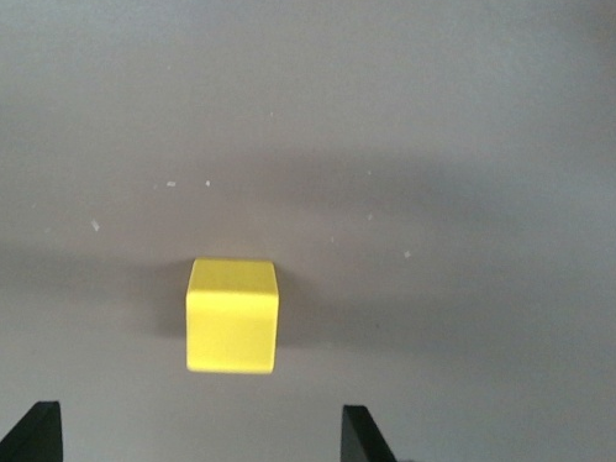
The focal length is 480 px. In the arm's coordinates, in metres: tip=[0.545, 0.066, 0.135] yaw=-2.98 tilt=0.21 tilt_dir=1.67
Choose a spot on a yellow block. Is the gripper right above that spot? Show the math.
Yellow block: at (232, 293)
Where the gripper would land: (218, 292)
Error right in the image ≈ 0.008 m
Error up in the image ≈ 0.000 m
Image right, in the arm's axes = (cos(yaw), sin(yaw)) = (cos(-2.98), sin(-2.98)) = (-0.987, -0.161)
Image up, in the arm's axes = (-sin(yaw), cos(yaw)) = (0.161, -0.987)
Move = error right * image right + error up * image up = 0.008 * (-0.987, -0.161) + 0.000 * (0.161, -0.987) = (-0.008, -0.001) m
Target = tip + move = (0.545, 0.066) + (-0.008, -0.001) = (0.537, 0.065) m
Distance to move = sqrt((-0.008)^2 + (-0.001)^2) = 0.008 m
Lined up (within 0.02 m)? 0.008 < 0.02, so yes
